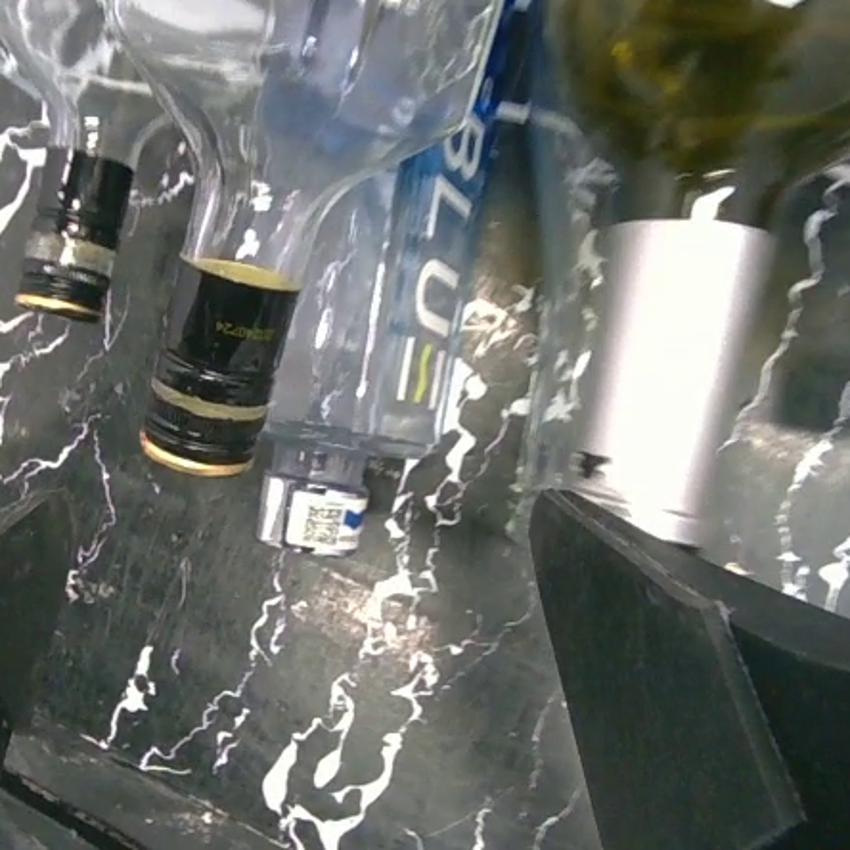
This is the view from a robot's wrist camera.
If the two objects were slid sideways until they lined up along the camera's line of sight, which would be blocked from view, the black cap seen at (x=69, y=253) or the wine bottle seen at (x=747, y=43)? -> The black cap.
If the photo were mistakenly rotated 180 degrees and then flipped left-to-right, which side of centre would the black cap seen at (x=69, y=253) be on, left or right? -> Left.
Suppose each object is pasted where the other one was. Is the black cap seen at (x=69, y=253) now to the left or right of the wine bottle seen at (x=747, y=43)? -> Right.
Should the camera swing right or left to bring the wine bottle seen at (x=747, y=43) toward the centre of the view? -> Right.
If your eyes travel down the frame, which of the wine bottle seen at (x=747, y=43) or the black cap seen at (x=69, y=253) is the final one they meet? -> The black cap.
